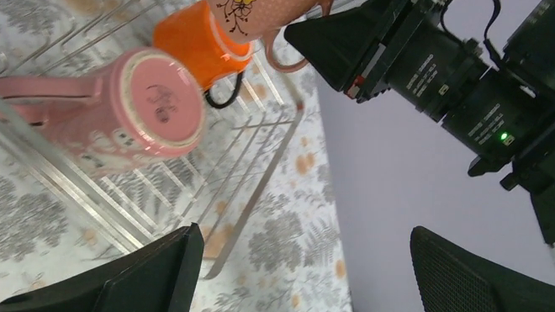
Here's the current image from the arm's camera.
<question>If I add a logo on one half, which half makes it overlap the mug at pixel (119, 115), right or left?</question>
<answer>left</answer>
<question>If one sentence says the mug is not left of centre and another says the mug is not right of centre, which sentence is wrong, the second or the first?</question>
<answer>the first</answer>
